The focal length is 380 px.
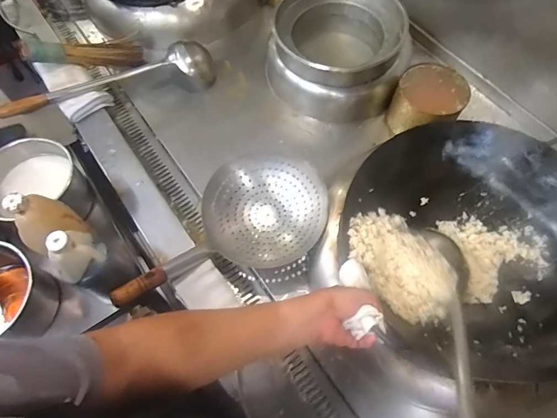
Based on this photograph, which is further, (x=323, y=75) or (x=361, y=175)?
(x=323, y=75)

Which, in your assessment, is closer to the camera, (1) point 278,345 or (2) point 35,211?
(1) point 278,345

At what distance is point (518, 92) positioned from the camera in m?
0.942

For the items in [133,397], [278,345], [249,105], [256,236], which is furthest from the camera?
[249,105]

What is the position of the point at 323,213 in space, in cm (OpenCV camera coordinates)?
(9.0, 0.9, 76.8)

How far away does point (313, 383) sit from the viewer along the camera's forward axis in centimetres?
71.2

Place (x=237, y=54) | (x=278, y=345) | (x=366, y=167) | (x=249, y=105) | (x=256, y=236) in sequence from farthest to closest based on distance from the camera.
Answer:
(x=237, y=54)
(x=249, y=105)
(x=256, y=236)
(x=366, y=167)
(x=278, y=345)

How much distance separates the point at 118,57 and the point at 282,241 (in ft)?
2.212

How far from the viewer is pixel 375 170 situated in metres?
0.698

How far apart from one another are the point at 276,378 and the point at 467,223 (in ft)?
1.500

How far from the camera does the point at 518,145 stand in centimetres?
69.5

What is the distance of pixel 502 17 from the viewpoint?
889mm

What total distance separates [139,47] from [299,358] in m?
0.886

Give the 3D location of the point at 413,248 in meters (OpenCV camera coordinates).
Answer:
(0.230, 0.068, 0.649)

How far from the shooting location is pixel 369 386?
696 millimetres

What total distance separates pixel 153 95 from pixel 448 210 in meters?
0.781

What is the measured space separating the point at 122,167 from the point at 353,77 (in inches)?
22.06

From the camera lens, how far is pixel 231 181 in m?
0.822

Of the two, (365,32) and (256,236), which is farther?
(365,32)

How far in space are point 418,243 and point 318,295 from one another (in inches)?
9.56

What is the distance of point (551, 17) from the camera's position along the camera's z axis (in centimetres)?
80.5

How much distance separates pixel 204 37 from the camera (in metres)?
1.095

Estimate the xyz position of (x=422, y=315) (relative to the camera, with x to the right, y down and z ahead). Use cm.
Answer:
(23.8, 17.6, 62.9)
